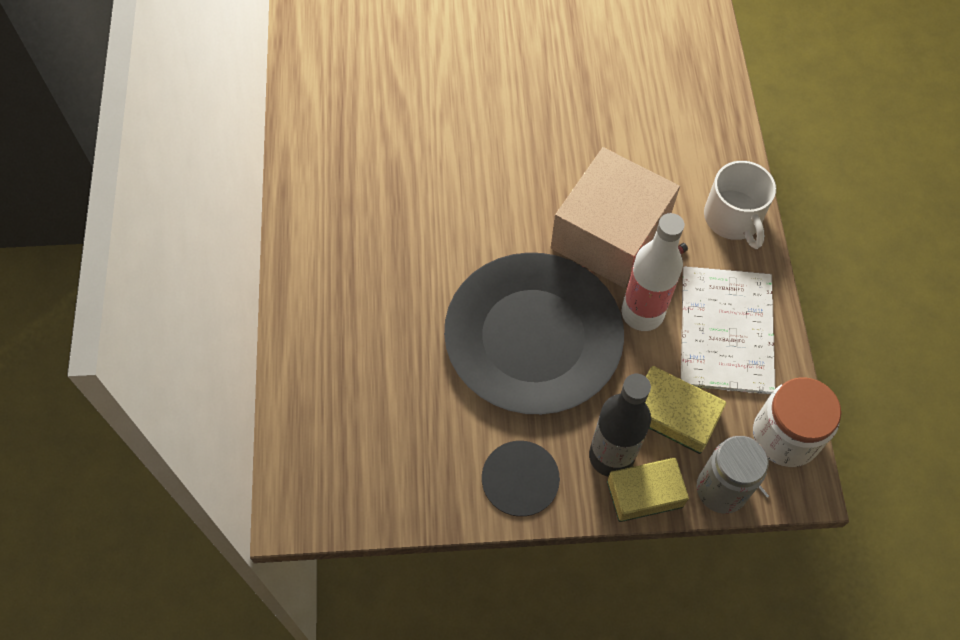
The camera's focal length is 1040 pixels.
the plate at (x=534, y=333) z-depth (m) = 1.4
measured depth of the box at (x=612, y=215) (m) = 1.4
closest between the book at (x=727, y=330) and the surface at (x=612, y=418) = surface at (x=612, y=418)
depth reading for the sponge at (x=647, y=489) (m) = 1.3
